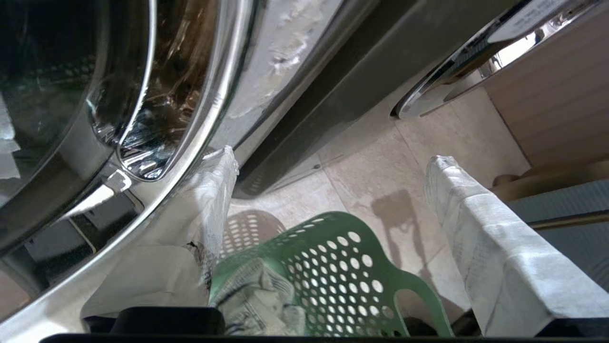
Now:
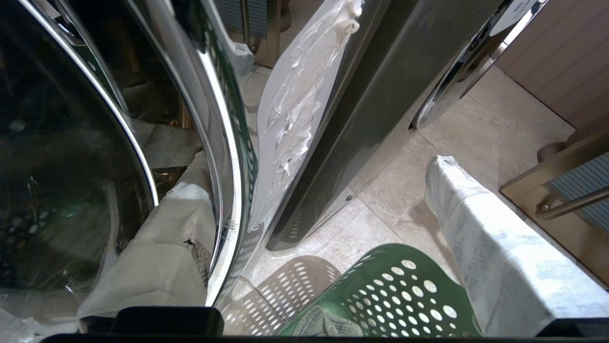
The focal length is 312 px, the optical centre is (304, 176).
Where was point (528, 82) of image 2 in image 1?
[507, 113]
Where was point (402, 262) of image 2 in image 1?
[349, 233]
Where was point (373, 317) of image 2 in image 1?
[307, 280]
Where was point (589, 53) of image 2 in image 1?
[565, 103]
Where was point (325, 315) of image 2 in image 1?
[264, 268]
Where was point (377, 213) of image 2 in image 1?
[338, 190]
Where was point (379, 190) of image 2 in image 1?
[346, 170]
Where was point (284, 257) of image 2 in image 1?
[240, 207]
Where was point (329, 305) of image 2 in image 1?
[270, 260]
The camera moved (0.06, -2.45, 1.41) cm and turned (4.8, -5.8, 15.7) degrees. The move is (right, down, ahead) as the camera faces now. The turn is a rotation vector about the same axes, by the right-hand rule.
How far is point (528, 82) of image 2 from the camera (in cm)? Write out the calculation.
Match in image 1: (507, 113)
Lens distortion: small
With the camera's turn undone = (507, 113) rotated by (-4.8, 5.8, -15.7) degrees = (527, 77)
Disparity in y = 77 - 82 = -5 px, too small to triangulate
Depth by eye ≈ 118.1 cm
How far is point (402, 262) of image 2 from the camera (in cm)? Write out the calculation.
Match in image 1: (349, 233)
Lens distortion: small
With the camera's turn undone = (349, 233) rotated by (-4.8, 5.8, -15.7) degrees = (401, 242)
Disparity in y = 242 - 262 = -20 px
Pixels from centre = 242 - 176 = 66 px
Depth = (focal length * move down - pixels from centre * move ahead) / disparity = (312 * (-2.45) - 66 * 1.41) / (-20) = (-764.4 - 93.06) / (-20) = -857.46 / (-20) = 42.9 cm
